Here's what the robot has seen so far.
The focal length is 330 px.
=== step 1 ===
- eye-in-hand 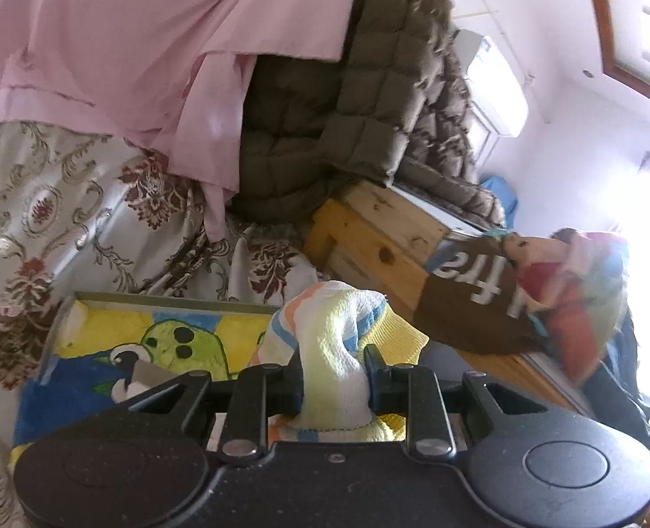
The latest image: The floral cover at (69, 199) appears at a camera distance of 34.6 cm.
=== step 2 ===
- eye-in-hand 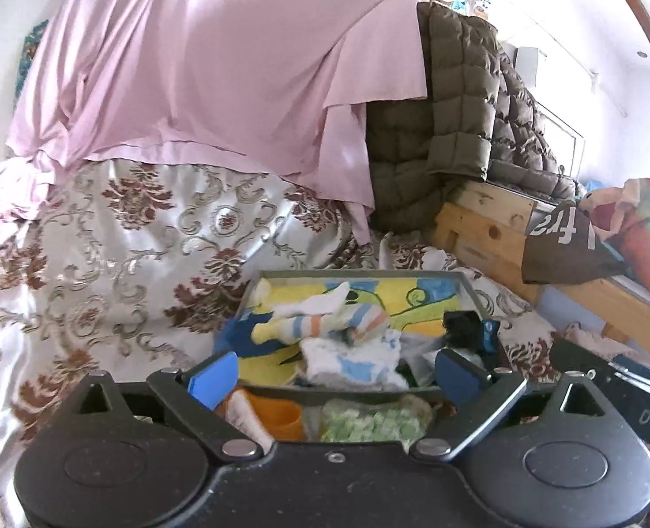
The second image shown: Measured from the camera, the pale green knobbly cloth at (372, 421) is 29.0 cm away.
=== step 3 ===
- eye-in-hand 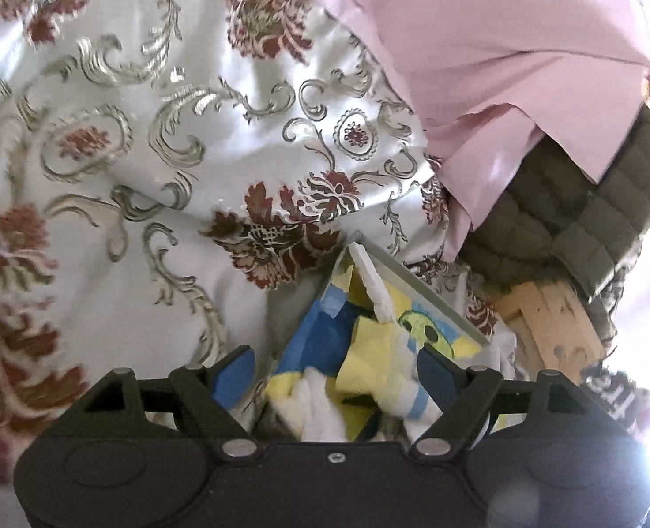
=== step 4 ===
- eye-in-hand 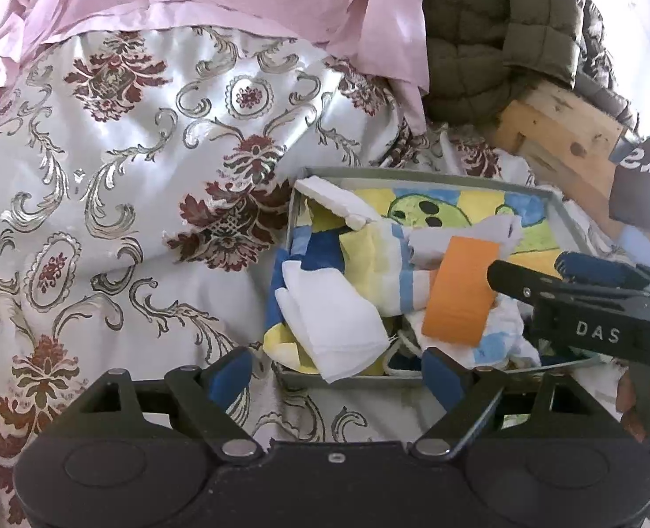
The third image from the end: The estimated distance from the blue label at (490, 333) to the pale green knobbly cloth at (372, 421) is 18.5 cm.
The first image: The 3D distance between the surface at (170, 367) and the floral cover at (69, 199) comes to 27.3 cm.
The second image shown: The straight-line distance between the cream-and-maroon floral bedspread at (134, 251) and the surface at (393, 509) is 55.9 cm.
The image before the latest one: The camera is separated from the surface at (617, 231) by 44.8 cm.
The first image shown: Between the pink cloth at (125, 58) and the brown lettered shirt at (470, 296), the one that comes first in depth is the brown lettered shirt.
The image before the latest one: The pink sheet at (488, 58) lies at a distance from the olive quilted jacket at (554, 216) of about 44.0 cm.
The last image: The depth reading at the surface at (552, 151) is 45.2 cm.
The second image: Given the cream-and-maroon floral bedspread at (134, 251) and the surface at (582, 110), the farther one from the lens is the surface at (582, 110).
